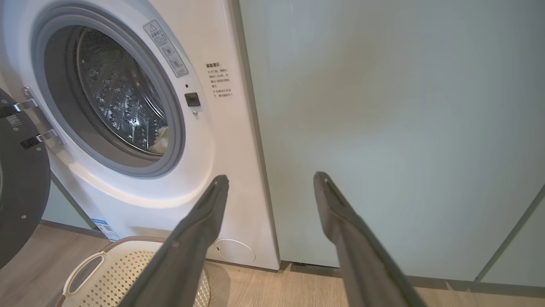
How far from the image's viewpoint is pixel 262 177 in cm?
37.7

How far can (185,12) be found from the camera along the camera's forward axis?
0.819ft

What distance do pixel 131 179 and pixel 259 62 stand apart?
0.43 m

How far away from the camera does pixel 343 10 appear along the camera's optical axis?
21.9 centimetres

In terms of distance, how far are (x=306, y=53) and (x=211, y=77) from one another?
13.4cm

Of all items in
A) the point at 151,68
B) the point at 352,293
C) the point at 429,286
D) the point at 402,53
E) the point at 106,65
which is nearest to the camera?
the point at 352,293

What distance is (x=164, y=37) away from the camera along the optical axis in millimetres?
289

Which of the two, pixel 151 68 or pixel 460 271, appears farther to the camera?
pixel 460 271

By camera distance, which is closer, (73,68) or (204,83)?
(204,83)

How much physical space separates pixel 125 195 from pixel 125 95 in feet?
0.81

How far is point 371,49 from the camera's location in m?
0.23

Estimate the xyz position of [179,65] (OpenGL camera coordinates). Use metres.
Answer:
(-0.139, 0.135, -0.308)

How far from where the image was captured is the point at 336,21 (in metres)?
0.23

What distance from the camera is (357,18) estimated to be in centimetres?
22.0

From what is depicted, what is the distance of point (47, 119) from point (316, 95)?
58.4 centimetres

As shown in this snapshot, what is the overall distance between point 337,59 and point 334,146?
120mm

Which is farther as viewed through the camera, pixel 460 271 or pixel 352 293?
pixel 460 271

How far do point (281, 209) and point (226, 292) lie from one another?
1.028ft

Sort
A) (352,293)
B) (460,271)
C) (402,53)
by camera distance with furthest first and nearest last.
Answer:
(460,271) → (402,53) → (352,293)

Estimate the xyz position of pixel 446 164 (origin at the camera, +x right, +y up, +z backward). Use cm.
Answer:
(24.7, -1.4, -28.9)

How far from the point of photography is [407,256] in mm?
407

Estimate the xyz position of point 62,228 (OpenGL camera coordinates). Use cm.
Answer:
(-84.8, -29.6, -79.5)

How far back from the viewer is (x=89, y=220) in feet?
2.11
